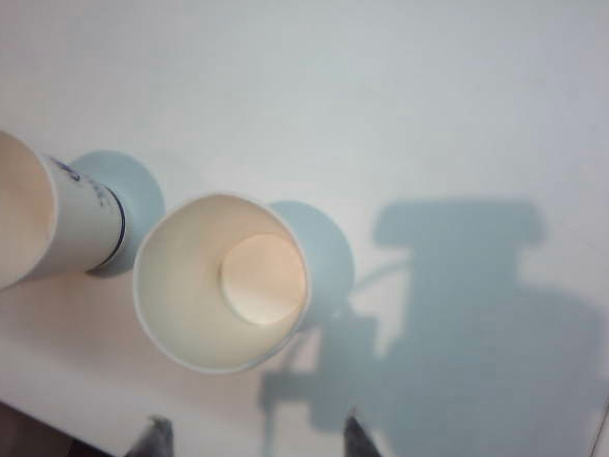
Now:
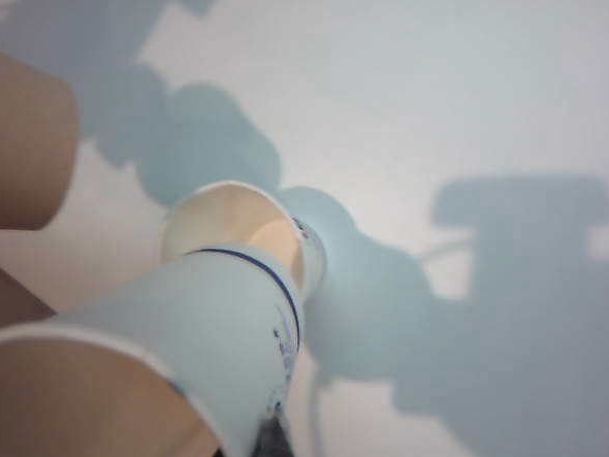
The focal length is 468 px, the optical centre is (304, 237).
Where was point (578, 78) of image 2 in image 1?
[330, 16]
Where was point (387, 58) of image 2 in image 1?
[166, 21]
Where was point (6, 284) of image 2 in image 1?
out of view
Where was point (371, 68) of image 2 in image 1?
[153, 32]
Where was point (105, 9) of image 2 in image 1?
out of view
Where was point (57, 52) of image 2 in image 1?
out of view
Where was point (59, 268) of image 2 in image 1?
out of view
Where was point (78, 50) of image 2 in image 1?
out of view
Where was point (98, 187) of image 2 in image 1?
out of view
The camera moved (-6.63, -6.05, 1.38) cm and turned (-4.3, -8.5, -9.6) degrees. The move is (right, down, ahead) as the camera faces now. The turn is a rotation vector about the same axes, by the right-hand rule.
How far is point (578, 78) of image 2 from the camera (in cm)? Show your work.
In image 1: (330, 16)
Lens distortion: small
Without the rotation = (330, 16) rotated by (4.3, 8.5, 9.6) degrees = (445, -21)
Disparity in x = 445 - 578 = -133 px
Pixels from centre = 445 - 304 = 141 px
Depth = (focal length × move right - pixels from centre × move ahead) / disparity = (468 × (-6.63) - 141 × 1.38) / (-133) = (-3102.84 - 194.58) / (-133) = -3297.42 / (-133) = 24.8 cm
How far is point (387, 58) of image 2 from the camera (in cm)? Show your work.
In image 1: (166, 21)
Lens distortion: small
Without the rotation = (166, 21) rotated by (4.3, 8.5, 9.6) degrees = (275, -31)
Disparity in x = 275 - 387 = -112 px
Pixels from centre = 275 - 304 = -29 px
Depth = (focal length × move right - pixels from centre × move ahead) / disparity = (468 × (-6.63) - (-29) × 1.38) / (-112) = (-3102.84 - (-40.02)) / (-112) = -3062.82 / (-112) = 27.3 cm
